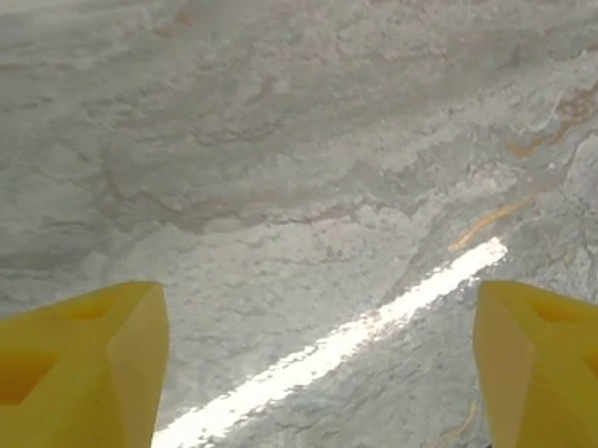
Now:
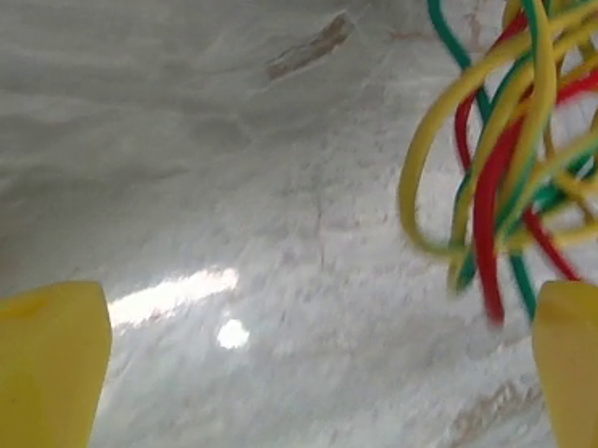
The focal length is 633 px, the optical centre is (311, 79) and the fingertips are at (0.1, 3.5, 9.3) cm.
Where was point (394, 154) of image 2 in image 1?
out of view
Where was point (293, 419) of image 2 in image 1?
[414, 100]
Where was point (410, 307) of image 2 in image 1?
[483, 25]
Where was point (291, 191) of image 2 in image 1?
out of view
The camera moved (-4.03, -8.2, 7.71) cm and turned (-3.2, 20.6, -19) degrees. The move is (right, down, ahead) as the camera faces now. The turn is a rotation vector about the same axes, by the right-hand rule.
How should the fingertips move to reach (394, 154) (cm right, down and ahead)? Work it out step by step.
Same point in image 1: out of view, so can't triangulate
Depth ≈ 15.1 cm
Right of the camera = (x − centre x) × depth / focal length = (394 − 311) × 15.1 / 633 = 2.0 cm
Down from the camera = (y − centre y) × depth / focal length = (154 − 79) × 15.1 / 633 = 1.8 cm
From the fingertips = (right, down, depth) − fingertips = (2.0, 1.8, 15.1) − (0.1, 3.5, 9.3) = (1.9, -1.7, 5.8) cm
Between the fingers? no
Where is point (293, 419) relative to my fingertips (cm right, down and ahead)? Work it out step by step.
Same point in image 1: (414, 100)
Lens distortion: small
With the camera's turn undone = (414, 100) rotated by (3.2, -20.6, 19) degrees = (181, 60)
Shift in y = 60 − 419 = -359 px
Pixels from centre = 60 − 79 = -19 px
Depth = (focal length × move down − pixels from centre × move ahead) / shift = (633 × (-8.2) − (-19) × 7.71) / (-359) = (-5190.6 − (-146.49)) / (-359) = -5044.11 / (-359) = 14.1 cm
Right of the camera = (x − centre x) × depth / focal length = (293 − 311) × 14.1 / 633 = -0.4 cm
Down from the camera = (y − centre y) × depth / focal length = (419 − 79) × 14.1 / 633 = 7.6 cm
From the fingertips = (right, down, depth) − fingertips = (-0.4, 7.6, 14.1) − (0.1, 3.5, 9.3) = (-0.5, 4.1, 4.8) cm
Between the fingers? no
